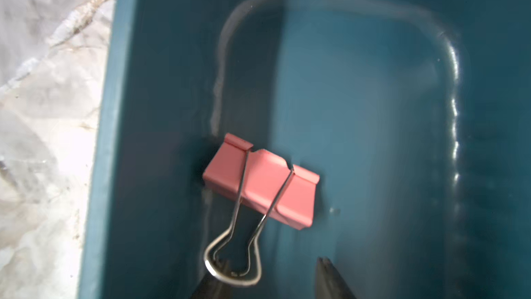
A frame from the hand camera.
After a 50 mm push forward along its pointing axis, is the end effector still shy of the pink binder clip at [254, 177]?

no

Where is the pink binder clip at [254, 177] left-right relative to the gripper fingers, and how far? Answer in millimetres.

left 9

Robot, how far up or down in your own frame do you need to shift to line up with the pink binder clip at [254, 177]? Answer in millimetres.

up 28

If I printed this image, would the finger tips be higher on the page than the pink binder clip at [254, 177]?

no

